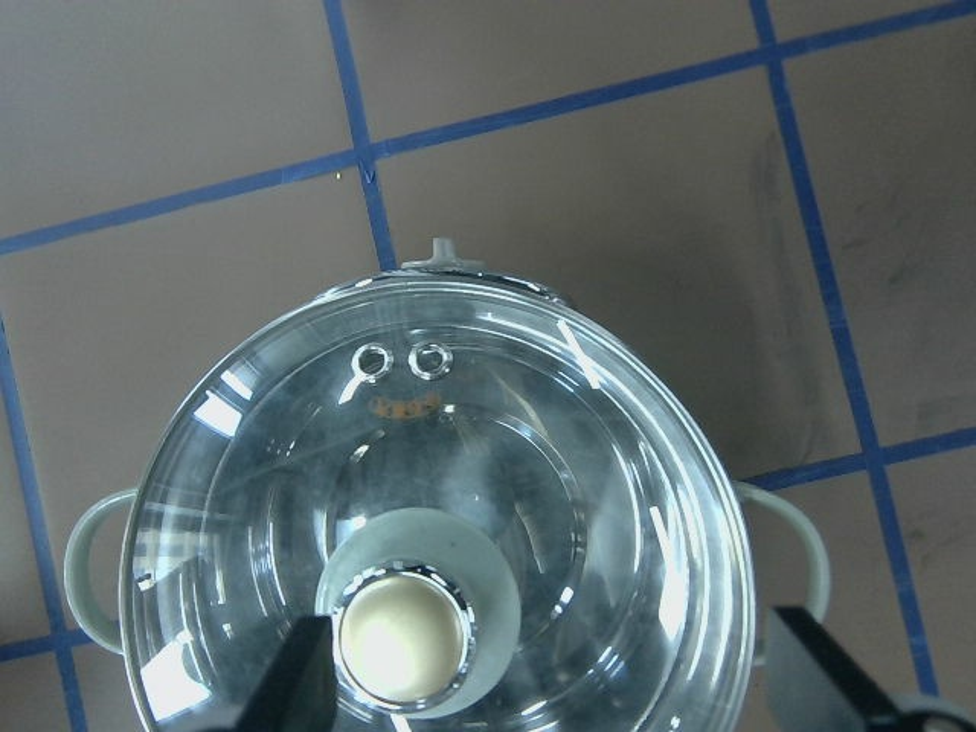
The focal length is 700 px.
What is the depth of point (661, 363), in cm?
39.8
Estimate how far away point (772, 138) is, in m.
0.399
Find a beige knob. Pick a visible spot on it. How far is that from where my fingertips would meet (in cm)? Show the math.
Where the fingertips would meet: at (545, 626), depth ~ 16.0 cm
Beige knob: at (401, 636), depth ~ 20.8 cm
Ahead = object depth - fingertip depth = 20.8 - 16.0 = 4.8 cm
Right of the fingertips ~ -3.9 cm
Down from the fingertips ~ 2.1 cm
Straight-line distance = sqrt(ahead**2 + right**2 + down**2) = sqrt(4.8**2 + (-3.9)**2 + 2.1**2) = 6.5 cm
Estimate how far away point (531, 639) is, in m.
0.335
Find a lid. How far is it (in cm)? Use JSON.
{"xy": [438, 446], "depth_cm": 33.6}
